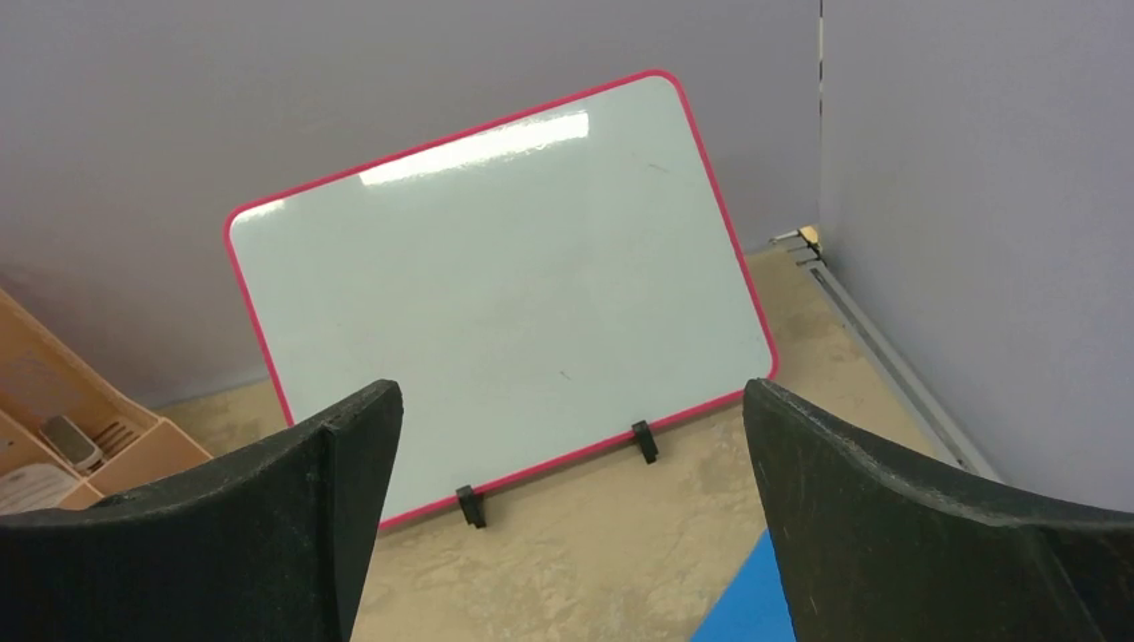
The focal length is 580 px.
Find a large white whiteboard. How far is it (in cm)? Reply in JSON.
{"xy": [502, 270], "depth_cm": 49.8}
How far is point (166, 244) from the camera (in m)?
0.658
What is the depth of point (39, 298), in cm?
68.6
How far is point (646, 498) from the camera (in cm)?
48.1
